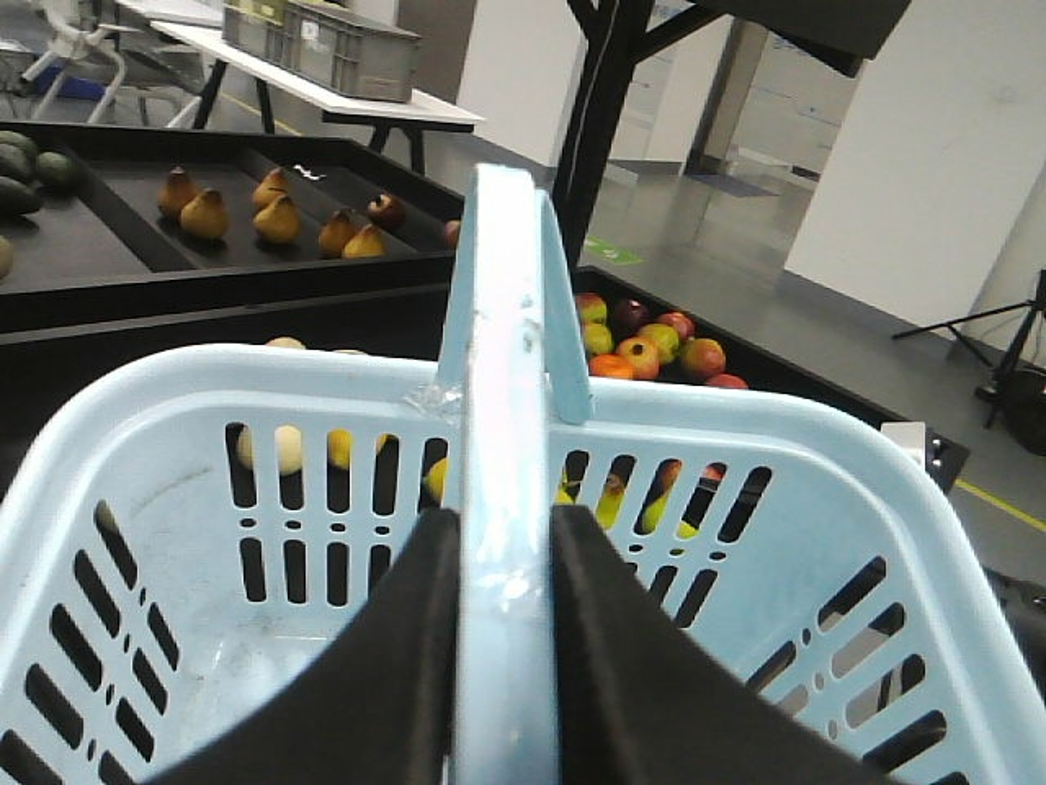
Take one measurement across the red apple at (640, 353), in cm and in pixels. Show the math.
Physical span ≈ 7.1 cm
Edges: (629, 338), (656, 375)
Apparent span = √((656 - 629)² + (375 - 338)²) = 46 px
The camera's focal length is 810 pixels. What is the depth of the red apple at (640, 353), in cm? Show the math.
Depth = focal length × physical span / apparent span = 810 × 7.1 / 46 = 125.0 cm
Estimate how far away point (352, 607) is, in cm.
34.0
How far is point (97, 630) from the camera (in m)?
0.248
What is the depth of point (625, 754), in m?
0.063
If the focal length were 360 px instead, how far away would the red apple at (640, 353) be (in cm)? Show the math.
Depth = focal length × physical span / apparent span = 360 × 7.1 / 46 = 55.6 cm
